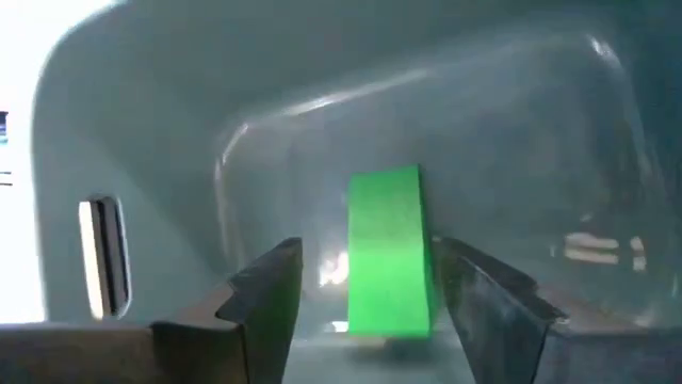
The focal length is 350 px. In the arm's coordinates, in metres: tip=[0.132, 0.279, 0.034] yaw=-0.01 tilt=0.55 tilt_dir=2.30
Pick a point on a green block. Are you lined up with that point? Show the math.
Green block: at (389, 251)
Spot straight below the gripper: (391, 249)
Gap right in the image ≈ -0.001 m
Gap up in the image ≈ -0.001 m
Image right, in the arm's axes = (cos(yaw), sin(yaw)) = (cos(-0.01), sin(-0.01)) = (1.000, -0.010)
Image up, in the arm's axes = (-sin(yaw), cos(yaw)) = (0.010, 1.000)
Move = gap right × image right + gap up × image up = -0.001 × (1.000, -0.010) + (-0.001) × (0.010, 1.000) = (-0.001, -0.001) m
New position = tip + move = (0.132, 0.279) + (-0.001, -0.001) = (0.131, 0.278) m
Distance to move = √((-0.001)² + (-0.001)²) = 0.001 m
Lined up (within 0.02 m)? 0.001 < 0.02, so yes
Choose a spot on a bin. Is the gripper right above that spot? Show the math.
Bin: at (481, 127)
Spot straight below the gripper: (391, 249)
Gap right in the image ≈ 0.032 m
Gap up in the image ≈ 0.047 m
Image right, in the arm's axes = (cos(yaw), sin(yaw)) = (cos(-0.01), sin(-0.01)) = (1.000, -0.010)
Image up, in the arm's axes = (-sin(yaw), cos(yaw)) = (0.010, 1.000)
Move = gap right × image right + gap up × image up = 0.032 × (1.000, -0.010) + 0.047 × (0.010, 1.000) = (0.032, 0.047) m
New position = tip + move = (0.132, 0.279) + (0.032, 0.047) = (0.164, 0.326) m
Distance to move = √(0.032² + 0.047²) = 0.057 m
Lined up (within 0.02 m)? 0.057 ≥ 0.02, so no
